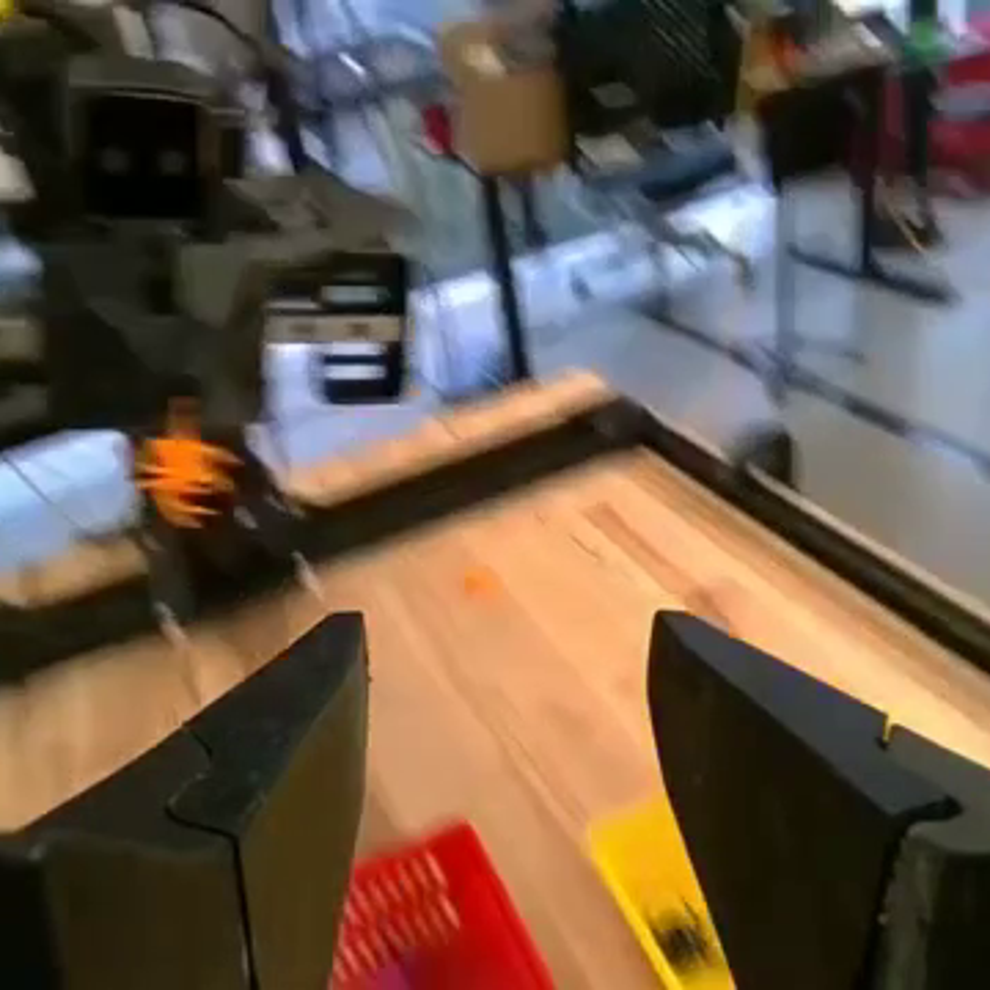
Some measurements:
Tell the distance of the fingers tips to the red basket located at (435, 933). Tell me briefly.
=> Looks like 0.351 m.
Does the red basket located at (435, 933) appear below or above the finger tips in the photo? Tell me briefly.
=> The red basket located at (435, 933) appears below the finger tips in the photo.
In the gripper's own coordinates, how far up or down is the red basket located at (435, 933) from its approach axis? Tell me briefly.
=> Move the gripper 0.277 m down.
